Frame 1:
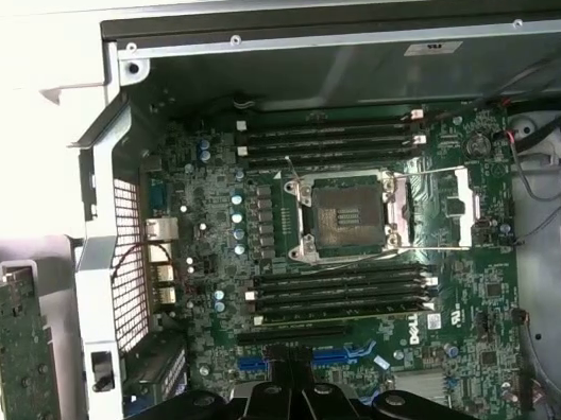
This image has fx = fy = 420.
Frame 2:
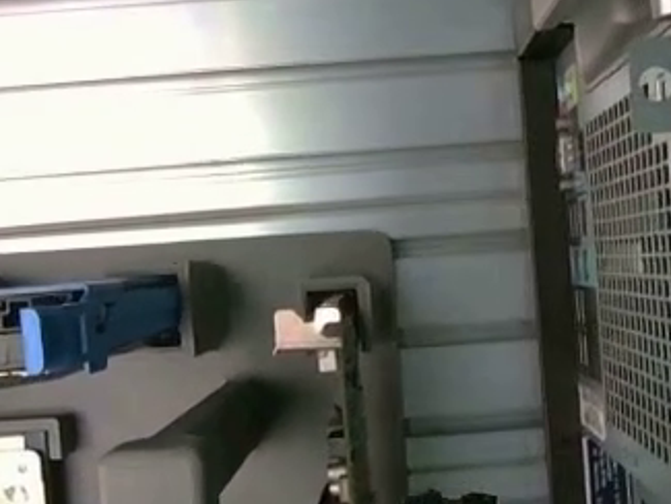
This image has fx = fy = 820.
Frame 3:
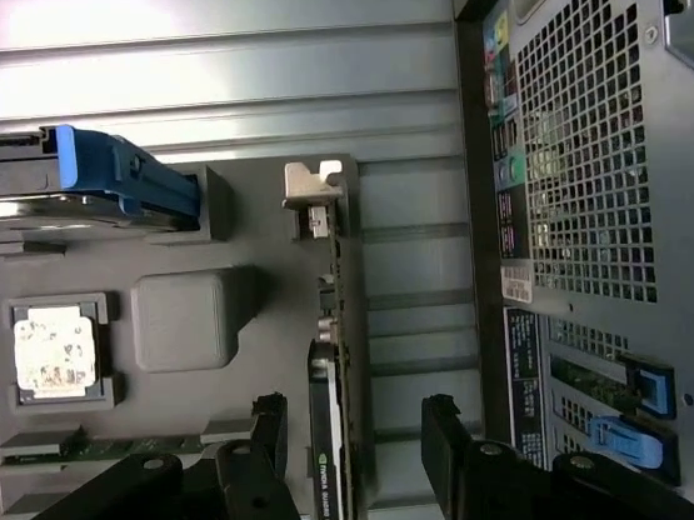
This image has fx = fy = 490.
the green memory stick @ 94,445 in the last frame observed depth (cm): 26.6
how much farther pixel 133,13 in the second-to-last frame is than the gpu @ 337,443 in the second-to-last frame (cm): 8.7
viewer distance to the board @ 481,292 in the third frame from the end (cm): 35.9
